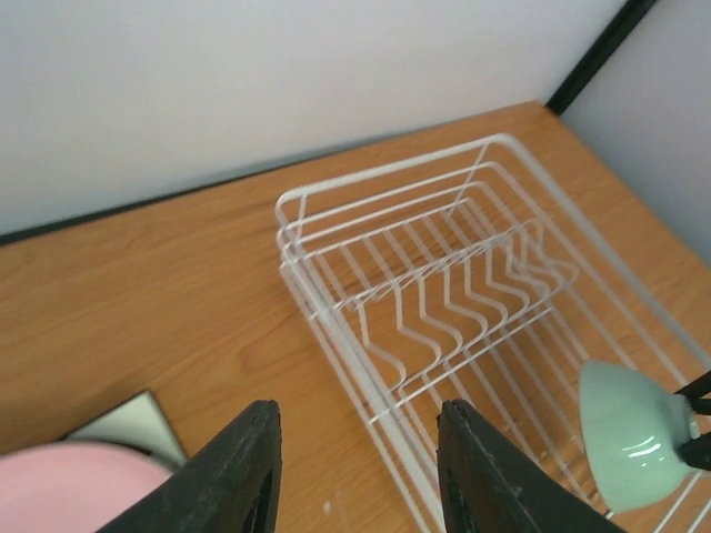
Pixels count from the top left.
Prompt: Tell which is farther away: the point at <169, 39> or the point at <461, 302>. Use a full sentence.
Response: Between the point at <169, 39> and the point at <461, 302>, the one lying at greater depth is the point at <461, 302>.

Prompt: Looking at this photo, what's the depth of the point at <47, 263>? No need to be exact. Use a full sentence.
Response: The distance from the camera to the point at <47, 263> comes out to 395 mm.

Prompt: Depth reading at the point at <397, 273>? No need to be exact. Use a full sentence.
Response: Along the camera's viewing axis, the point at <397, 273> is 497 mm out.

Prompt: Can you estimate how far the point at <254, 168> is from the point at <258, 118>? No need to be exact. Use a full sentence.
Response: The distance of the point at <258, 118> from the point at <254, 168> is about 81 mm.

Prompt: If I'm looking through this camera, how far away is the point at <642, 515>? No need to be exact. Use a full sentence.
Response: The camera sees the point at <642, 515> at a depth of 425 mm.

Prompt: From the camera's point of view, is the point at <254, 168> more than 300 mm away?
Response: Yes

